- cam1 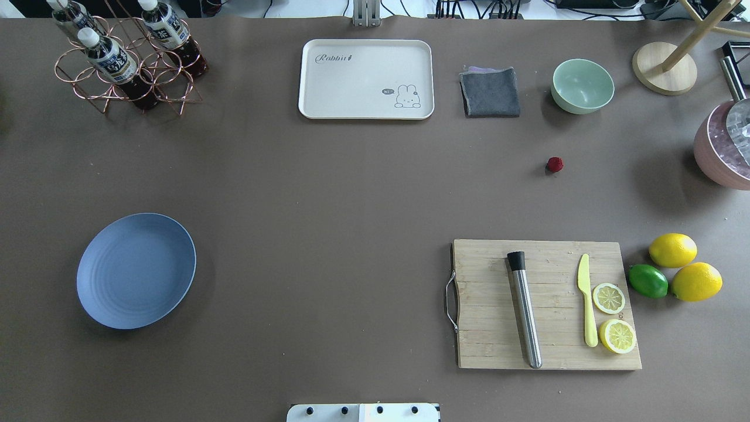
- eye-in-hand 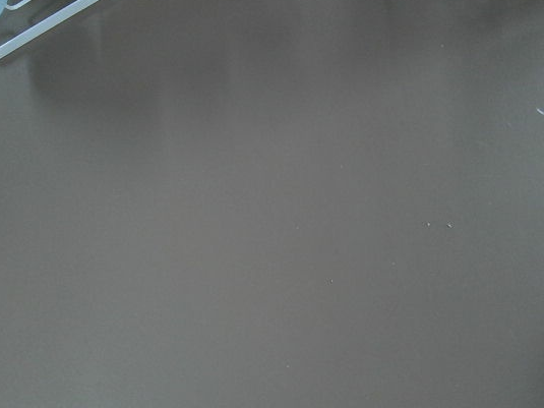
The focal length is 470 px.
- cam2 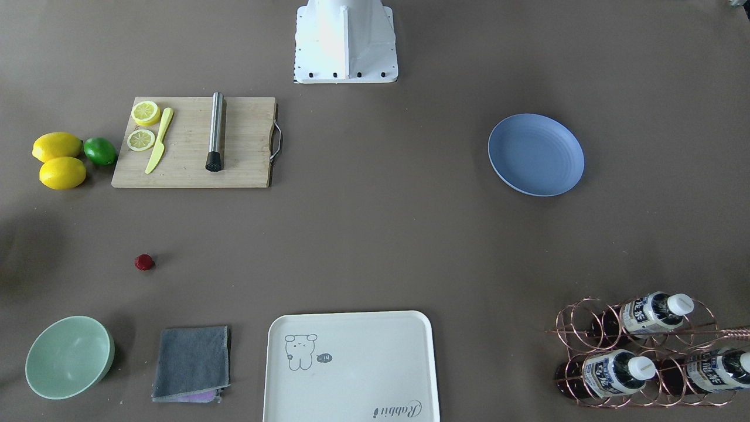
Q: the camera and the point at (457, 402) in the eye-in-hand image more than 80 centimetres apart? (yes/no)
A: No.
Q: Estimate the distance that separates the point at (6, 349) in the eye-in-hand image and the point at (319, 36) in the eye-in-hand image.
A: 39.9 centimetres.
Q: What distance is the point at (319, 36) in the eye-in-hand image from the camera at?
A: 42.3 centimetres.
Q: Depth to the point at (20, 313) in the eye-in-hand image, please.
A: 41.9 centimetres.
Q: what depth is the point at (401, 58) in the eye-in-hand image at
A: 42.2 centimetres.
